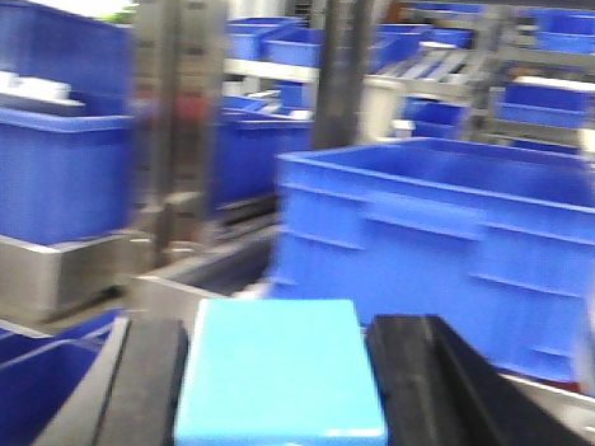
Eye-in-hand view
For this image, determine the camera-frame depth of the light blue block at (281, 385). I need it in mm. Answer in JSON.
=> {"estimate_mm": 96}
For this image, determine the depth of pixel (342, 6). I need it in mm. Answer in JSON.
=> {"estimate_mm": 1092}
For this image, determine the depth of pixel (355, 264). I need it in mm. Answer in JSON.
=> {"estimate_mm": 632}
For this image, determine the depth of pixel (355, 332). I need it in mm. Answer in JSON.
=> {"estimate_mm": 110}
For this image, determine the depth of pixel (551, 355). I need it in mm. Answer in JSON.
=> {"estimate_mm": 582}
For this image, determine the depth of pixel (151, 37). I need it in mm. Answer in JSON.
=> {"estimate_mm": 693}
